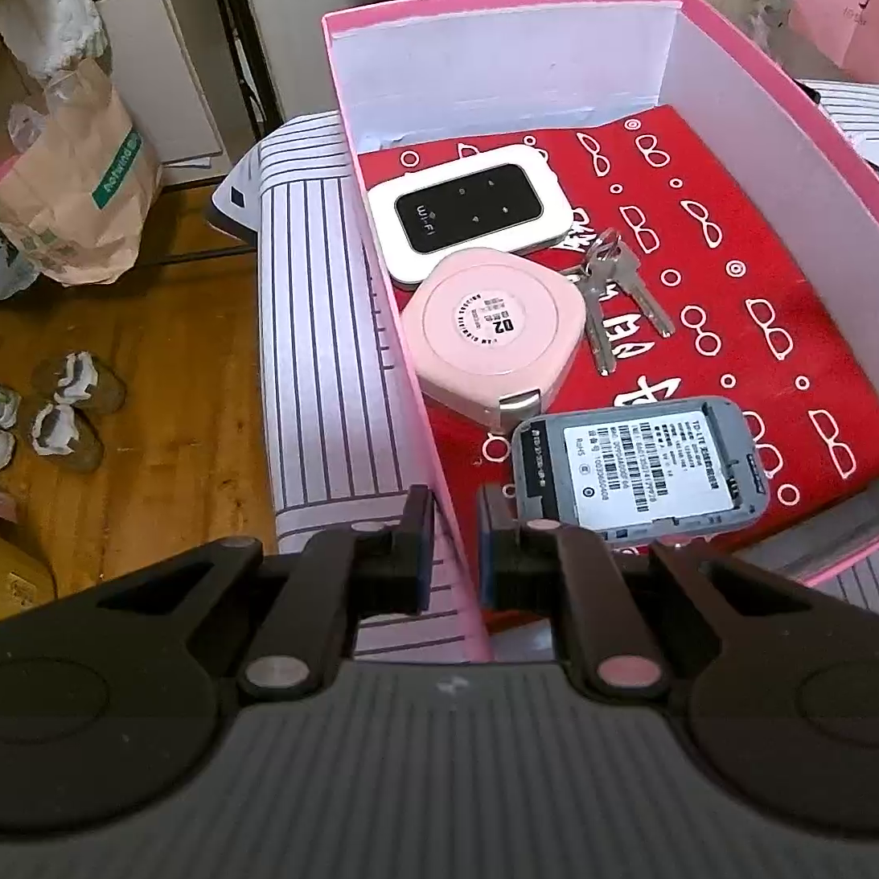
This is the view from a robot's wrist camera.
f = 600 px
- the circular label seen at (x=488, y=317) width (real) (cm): 2.9
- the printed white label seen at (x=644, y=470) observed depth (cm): 22.2
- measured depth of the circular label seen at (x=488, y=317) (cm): 25.1
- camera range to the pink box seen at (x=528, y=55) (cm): 30.1
